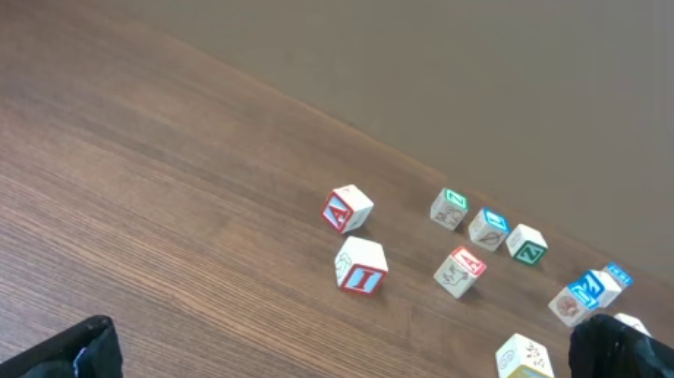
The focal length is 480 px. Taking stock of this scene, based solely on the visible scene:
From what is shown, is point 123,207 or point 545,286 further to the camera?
point 545,286

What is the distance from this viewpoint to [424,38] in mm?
560

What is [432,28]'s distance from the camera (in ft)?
1.81

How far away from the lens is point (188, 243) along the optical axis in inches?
13.25

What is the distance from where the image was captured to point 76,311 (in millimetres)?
262

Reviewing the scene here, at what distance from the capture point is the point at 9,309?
24.7 centimetres

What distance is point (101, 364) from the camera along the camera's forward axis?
9.1 centimetres

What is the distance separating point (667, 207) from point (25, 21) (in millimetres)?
787

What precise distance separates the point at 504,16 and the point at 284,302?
0.41 m

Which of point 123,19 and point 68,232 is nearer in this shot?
point 68,232

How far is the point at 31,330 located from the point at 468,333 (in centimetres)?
30.2

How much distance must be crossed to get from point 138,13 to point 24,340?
1.583 feet

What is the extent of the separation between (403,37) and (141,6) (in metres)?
0.33

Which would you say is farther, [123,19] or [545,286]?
[123,19]

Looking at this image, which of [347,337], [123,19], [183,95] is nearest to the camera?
[347,337]

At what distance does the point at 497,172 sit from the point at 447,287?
25.6 cm

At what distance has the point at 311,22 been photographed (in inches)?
22.60

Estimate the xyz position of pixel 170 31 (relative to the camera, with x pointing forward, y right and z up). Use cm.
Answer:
(61.0, -21.3, 20.2)

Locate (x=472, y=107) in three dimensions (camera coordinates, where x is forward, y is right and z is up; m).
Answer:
(0.590, 0.171, 0.103)

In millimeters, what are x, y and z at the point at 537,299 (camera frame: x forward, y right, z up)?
(480, 205, -113)

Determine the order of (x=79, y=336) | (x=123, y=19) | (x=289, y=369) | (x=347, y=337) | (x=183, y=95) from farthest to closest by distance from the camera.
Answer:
(x=123, y=19) > (x=183, y=95) > (x=347, y=337) > (x=289, y=369) > (x=79, y=336)

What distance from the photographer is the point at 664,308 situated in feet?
1.96

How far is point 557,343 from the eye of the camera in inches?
16.97
